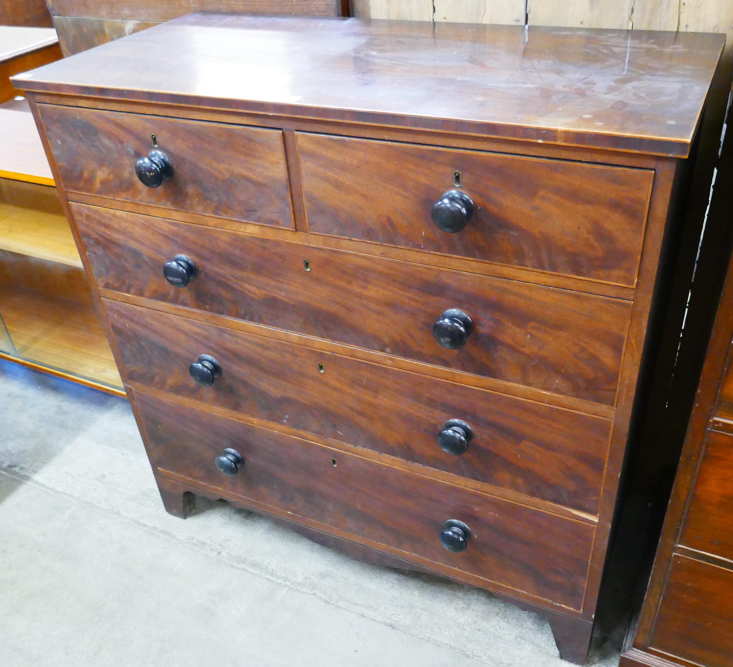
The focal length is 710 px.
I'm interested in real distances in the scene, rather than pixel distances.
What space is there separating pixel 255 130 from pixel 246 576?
0.94 meters

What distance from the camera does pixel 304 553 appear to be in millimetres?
1500

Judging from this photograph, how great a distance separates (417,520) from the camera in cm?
125

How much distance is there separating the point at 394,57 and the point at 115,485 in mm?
1194

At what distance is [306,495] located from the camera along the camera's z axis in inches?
53.0

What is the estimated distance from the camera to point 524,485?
1.08 metres

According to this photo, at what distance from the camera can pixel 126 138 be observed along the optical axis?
1051 millimetres

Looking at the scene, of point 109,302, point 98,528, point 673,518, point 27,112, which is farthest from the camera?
point 27,112

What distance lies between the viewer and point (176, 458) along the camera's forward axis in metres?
1.48

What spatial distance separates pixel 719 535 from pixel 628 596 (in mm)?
435

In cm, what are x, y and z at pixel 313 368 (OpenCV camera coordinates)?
(-9, 6, 116)

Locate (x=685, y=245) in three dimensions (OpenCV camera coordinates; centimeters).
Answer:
(58, -16, 128)

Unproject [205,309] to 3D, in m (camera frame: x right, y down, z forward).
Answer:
(-0.27, -0.04, 1.19)

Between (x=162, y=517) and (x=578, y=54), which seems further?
(x=162, y=517)

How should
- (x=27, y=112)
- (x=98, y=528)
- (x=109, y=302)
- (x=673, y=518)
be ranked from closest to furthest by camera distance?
(x=673, y=518) → (x=109, y=302) → (x=98, y=528) → (x=27, y=112)

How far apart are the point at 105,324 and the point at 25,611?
0.62 meters

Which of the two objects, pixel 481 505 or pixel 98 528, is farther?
pixel 98 528

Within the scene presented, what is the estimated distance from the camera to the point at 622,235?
2.65ft

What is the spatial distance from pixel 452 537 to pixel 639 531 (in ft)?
1.72

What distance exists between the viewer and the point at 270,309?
1128 mm

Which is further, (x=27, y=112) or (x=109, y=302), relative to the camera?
(x=27, y=112)

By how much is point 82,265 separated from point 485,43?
943 millimetres

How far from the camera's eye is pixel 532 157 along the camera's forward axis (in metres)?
0.80
